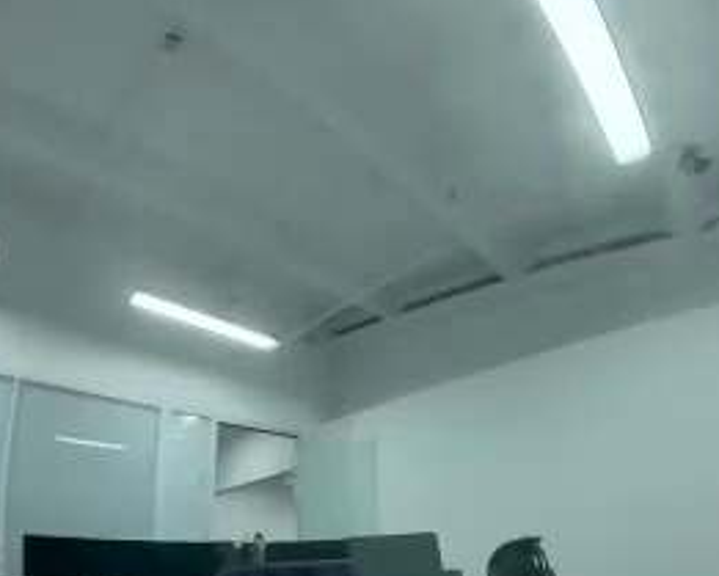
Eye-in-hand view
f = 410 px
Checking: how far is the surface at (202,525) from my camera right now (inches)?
Looks like 140 in.
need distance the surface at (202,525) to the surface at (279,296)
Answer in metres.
Just about 2.41 m.
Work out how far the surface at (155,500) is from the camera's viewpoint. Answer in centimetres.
342 cm.
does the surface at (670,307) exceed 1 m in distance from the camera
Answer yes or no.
Yes
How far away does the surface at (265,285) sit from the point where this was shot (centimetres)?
Looks like 460 cm.
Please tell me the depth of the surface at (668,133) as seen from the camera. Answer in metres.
Somewhere near 2.36 m.
